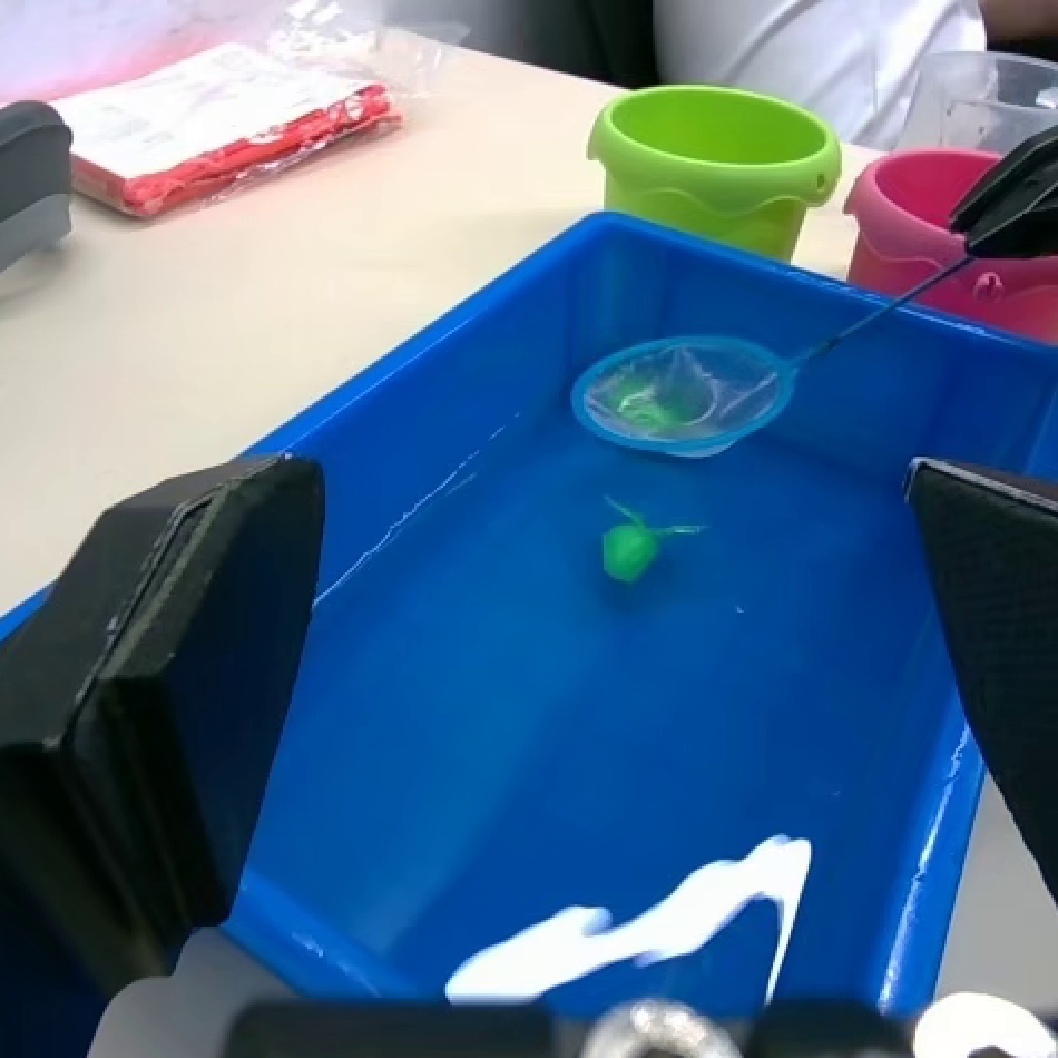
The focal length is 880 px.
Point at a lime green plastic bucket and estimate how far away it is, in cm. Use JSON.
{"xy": [696, 188], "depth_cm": 36.7}
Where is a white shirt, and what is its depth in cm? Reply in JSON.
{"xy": [838, 56], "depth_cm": 90.6}
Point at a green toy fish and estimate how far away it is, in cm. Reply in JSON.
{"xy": [631, 544], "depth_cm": 30.0}
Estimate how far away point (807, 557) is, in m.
0.314
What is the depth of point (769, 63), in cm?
93.5
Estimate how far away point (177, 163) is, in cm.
50.9
